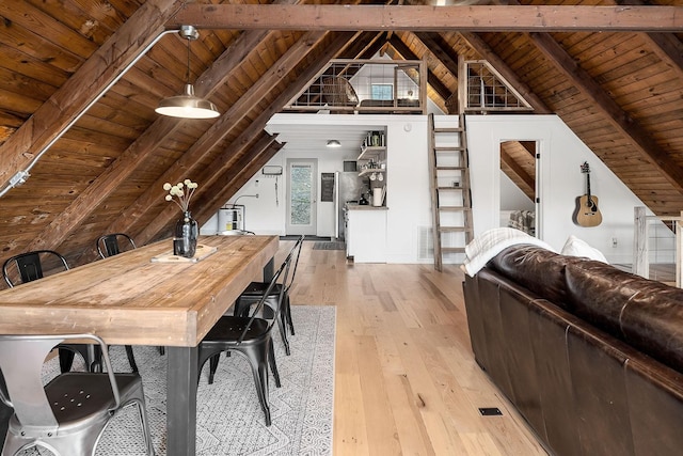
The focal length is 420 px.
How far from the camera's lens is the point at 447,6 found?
296 cm

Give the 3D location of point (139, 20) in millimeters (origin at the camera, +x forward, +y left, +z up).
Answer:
(2342, 1140, 1167)

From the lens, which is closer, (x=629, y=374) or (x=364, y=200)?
(x=629, y=374)

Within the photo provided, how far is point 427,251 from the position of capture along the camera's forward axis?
6520mm

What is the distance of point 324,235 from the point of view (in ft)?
34.2

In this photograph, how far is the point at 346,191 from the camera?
372 inches

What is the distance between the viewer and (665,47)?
389 centimetres

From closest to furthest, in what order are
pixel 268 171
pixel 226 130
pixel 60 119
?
pixel 60 119, pixel 226 130, pixel 268 171

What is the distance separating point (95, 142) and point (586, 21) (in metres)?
3.64

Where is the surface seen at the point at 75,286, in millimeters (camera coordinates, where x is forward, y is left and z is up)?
(1666, 1068, -235)

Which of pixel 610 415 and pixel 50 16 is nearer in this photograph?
pixel 610 415

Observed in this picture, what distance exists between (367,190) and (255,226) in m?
3.09

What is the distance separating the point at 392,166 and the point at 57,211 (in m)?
4.47

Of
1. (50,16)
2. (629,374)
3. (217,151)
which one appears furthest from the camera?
(217,151)

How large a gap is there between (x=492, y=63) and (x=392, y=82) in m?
3.74

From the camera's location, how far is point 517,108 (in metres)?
6.50

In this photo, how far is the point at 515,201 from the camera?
372 inches

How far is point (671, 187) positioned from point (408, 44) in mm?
5471

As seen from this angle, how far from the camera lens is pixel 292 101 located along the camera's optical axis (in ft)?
20.7

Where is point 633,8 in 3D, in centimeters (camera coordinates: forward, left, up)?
(299, -210, 158)

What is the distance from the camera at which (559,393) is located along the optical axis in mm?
1538

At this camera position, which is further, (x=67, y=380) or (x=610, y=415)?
(x=67, y=380)

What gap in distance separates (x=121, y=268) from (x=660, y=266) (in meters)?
7.39
